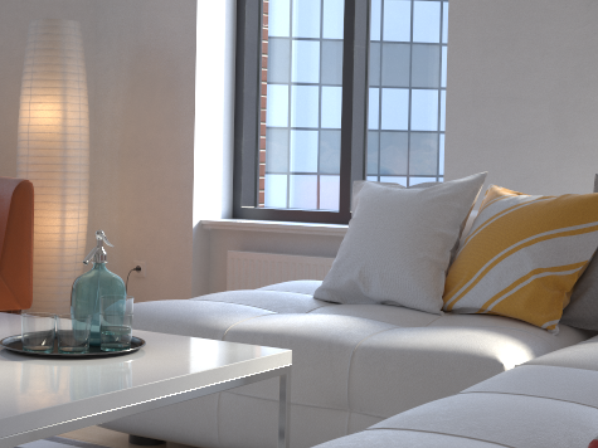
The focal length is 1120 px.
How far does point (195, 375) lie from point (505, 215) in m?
1.48

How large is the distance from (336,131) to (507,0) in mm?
1237

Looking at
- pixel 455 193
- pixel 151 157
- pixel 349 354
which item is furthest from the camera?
pixel 151 157

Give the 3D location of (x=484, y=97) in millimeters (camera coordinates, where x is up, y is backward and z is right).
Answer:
(521, -4656, 756)

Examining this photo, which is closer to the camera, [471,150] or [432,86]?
[471,150]

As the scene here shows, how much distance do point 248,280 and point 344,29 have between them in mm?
1282

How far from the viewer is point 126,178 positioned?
18.5ft

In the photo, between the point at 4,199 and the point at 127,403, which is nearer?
the point at 127,403

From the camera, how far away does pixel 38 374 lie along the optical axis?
2.17m

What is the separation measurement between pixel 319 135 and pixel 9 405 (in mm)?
3837

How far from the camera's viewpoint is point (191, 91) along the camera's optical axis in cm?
541

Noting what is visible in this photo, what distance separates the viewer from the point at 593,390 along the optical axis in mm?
2275

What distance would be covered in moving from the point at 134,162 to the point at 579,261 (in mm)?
2880

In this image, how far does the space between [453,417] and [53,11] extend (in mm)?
4221

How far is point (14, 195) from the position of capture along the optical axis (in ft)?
14.7

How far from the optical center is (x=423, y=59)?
5296 mm

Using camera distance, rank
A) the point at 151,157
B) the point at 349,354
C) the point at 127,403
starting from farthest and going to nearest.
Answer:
1. the point at 151,157
2. the point at 349,354
3. the point at 127,403

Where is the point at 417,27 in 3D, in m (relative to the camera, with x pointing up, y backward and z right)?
(0.93, -5.31, 0.55)

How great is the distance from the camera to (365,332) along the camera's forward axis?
305 centimetres

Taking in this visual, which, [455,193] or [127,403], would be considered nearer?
[127,403]

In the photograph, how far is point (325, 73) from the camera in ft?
18.3

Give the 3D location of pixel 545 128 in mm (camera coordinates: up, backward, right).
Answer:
(379, -4532, 977)

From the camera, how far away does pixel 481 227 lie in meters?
3.48
